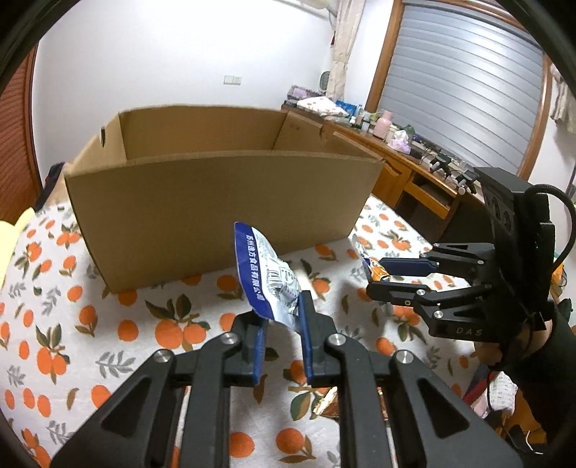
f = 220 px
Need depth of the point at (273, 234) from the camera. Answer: Looks like 0.219 meters.
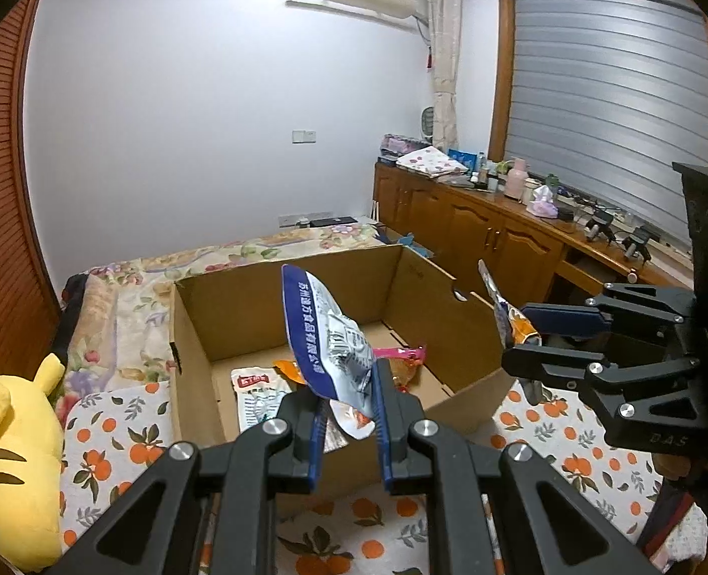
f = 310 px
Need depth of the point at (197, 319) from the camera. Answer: Looks like 0.330 meters.
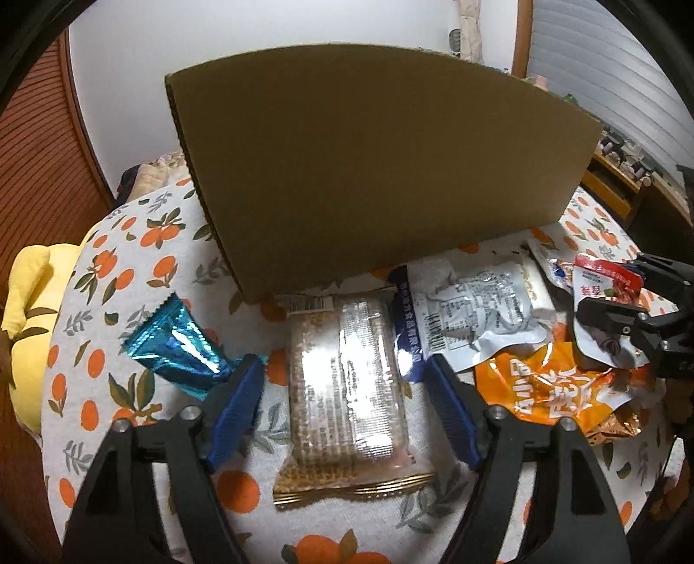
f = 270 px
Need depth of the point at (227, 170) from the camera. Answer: Looks like 0.081 meters.
